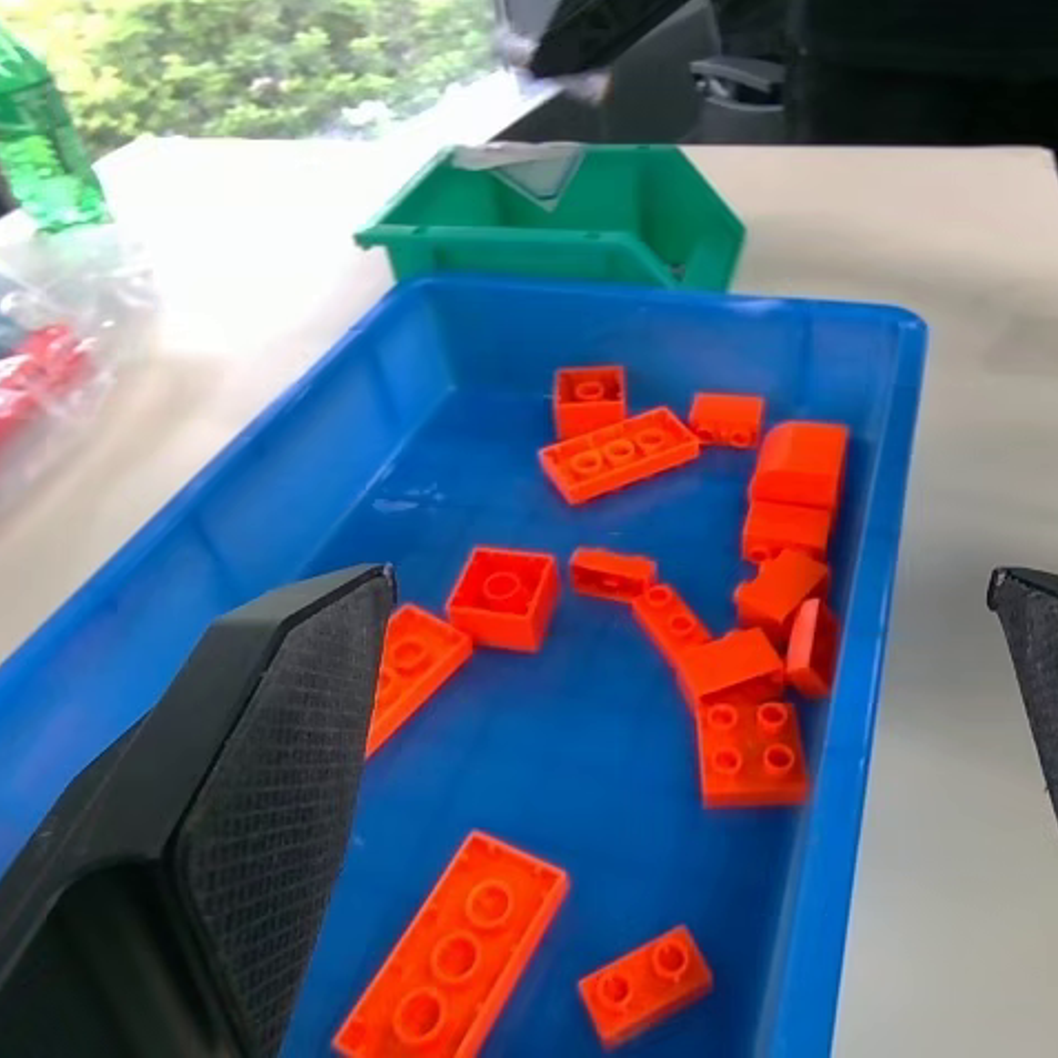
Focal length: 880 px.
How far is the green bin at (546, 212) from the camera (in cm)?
45.5
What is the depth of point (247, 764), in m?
0.064
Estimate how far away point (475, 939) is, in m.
0.208
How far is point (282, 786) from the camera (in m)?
0.070
